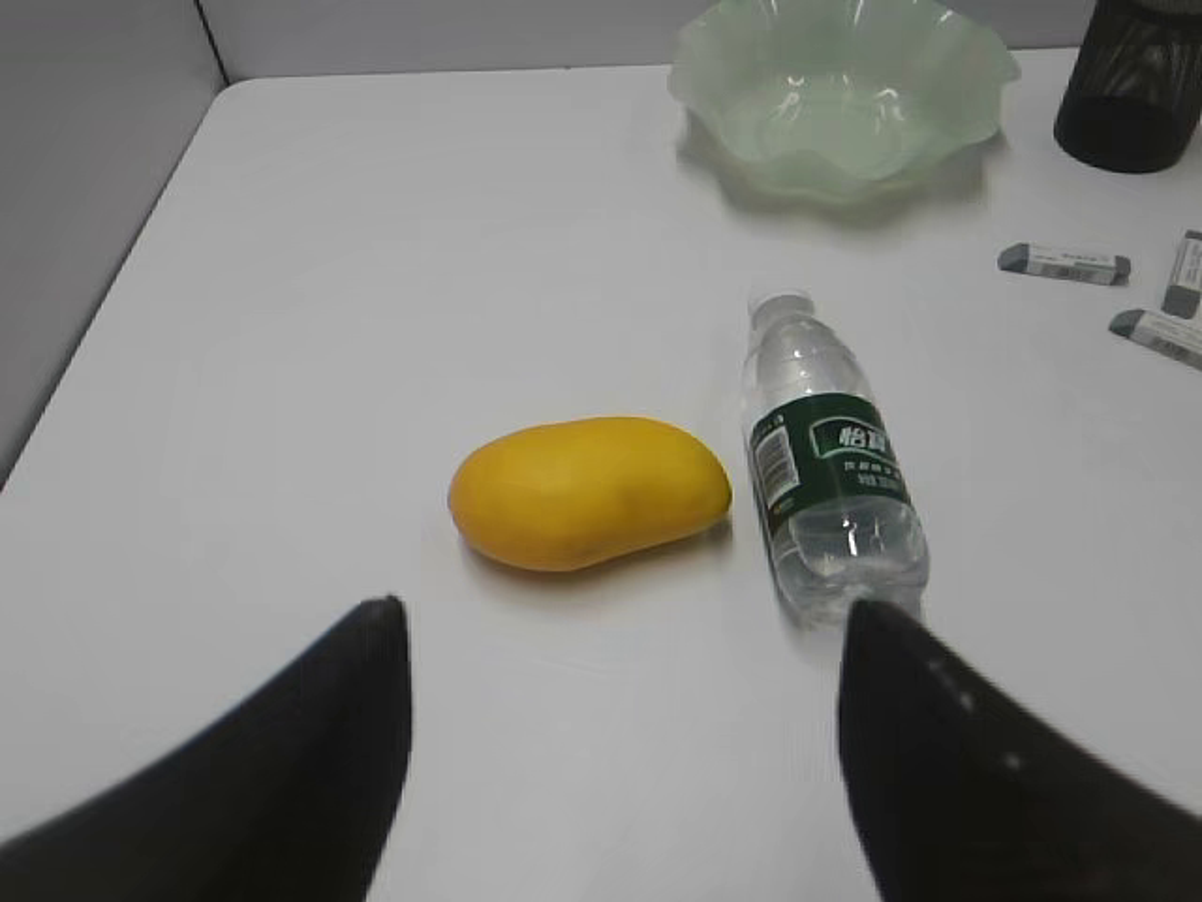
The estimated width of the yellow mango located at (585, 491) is 6.2 centimeters.
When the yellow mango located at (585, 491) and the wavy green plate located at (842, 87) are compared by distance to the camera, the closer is the yellow mango.
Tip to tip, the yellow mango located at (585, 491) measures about 11.4 centimeters.
